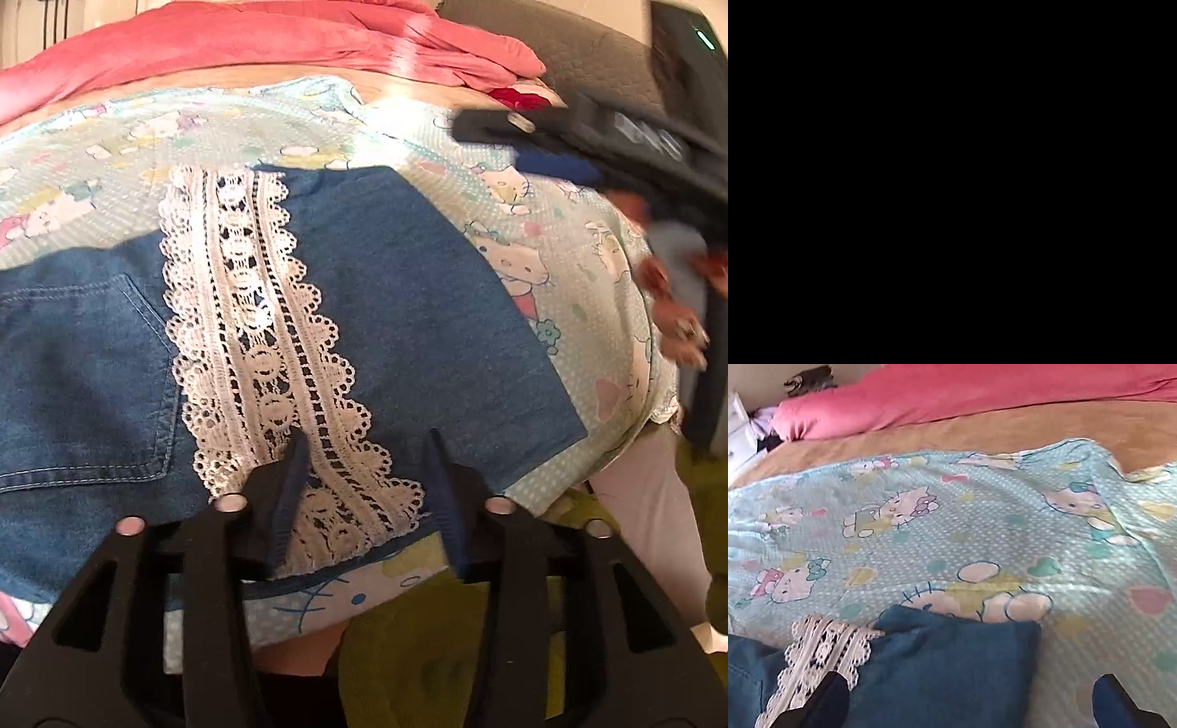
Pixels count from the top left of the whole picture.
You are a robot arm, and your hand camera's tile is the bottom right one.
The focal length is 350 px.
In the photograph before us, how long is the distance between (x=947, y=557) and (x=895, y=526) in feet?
0.34

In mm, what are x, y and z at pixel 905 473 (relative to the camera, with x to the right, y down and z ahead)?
(-68, -106, 487)

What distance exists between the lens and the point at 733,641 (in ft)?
0.86

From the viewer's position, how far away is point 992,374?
65.4 cm

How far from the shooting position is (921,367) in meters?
0.77

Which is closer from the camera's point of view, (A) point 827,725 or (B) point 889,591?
(A) point 827,725

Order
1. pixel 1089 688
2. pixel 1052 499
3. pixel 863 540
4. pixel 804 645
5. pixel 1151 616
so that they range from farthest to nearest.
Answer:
pixel 863 540 > pixel 1052 499 > pixel 804 645 > pixel 1151 616 > pixel 1089 688

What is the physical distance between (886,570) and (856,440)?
1.728 ft

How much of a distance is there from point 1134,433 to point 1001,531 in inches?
11.90

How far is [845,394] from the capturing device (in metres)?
0.80

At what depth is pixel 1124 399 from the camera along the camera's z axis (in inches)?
23.05

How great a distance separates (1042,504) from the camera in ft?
1.10

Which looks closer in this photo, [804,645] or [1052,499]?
[804,645]

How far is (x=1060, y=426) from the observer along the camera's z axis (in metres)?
0.51

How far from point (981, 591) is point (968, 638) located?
0.188ft

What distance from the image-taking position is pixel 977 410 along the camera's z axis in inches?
26.32

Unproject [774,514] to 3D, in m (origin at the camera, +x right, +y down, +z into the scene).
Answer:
(-0.300, -0.061, 0.529)

